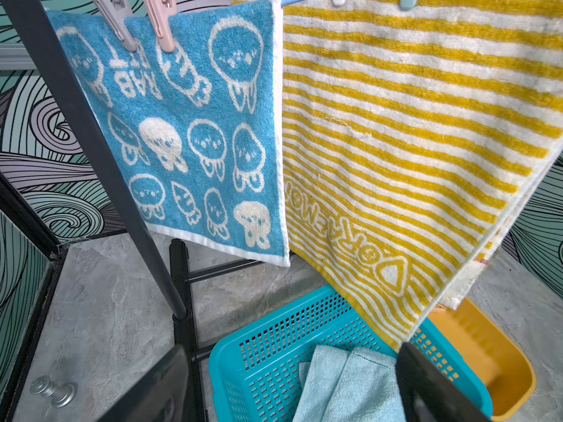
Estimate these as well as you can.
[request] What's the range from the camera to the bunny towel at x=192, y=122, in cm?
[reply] Around 25.7 cm.
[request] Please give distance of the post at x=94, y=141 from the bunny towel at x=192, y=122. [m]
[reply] roughly 0.092 m
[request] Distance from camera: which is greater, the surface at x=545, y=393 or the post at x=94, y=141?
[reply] Farther: the surface at x=545, y=393
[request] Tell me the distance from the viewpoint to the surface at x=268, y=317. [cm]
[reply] Estimated at 40.6 cm.
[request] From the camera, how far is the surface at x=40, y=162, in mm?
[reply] Estimated at 528 mm.
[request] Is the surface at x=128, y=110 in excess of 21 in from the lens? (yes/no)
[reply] No.
